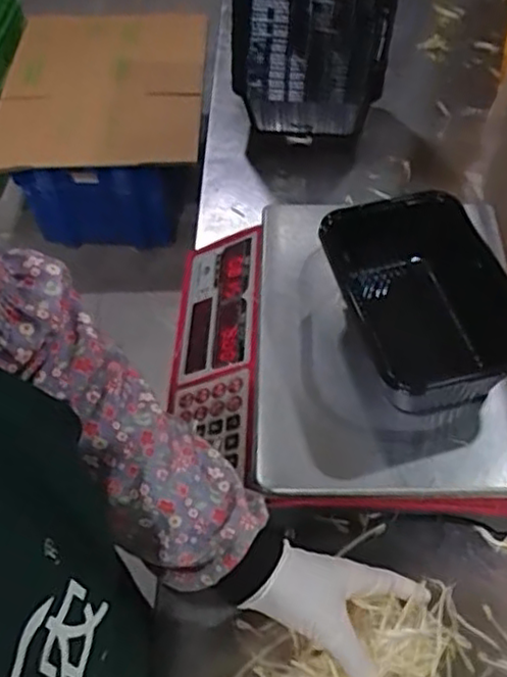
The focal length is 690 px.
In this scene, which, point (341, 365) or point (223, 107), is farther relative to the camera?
point (223, 107)

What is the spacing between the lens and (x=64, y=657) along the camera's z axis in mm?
317

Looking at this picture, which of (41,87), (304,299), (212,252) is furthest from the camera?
(41,87)

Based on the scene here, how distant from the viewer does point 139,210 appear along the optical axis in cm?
179.4

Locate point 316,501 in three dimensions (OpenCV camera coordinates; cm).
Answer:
(4.7, 12.0, 50.1)

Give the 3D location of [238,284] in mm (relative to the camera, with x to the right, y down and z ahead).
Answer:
(-14, -52, 672)

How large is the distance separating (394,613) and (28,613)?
0.301 metres

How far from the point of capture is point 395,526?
57.5cm

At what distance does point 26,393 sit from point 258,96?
62.2 cm

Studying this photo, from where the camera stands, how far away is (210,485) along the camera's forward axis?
18.11 inches

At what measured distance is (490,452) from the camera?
49.7 cm

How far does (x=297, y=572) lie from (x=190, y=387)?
206 mm

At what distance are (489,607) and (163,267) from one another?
1495mm

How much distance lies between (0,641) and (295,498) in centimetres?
25.6

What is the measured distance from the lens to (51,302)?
16.03 inches

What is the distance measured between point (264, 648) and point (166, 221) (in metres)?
1.481

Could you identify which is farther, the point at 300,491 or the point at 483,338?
the point at 483,338

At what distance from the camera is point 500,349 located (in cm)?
53.4

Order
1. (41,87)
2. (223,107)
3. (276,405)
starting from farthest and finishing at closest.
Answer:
(41,87) > (223,107) > (276,405)

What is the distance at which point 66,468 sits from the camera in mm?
339

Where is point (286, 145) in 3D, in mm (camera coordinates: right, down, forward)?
(43, -246, 895)

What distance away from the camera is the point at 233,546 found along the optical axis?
1.418 feet
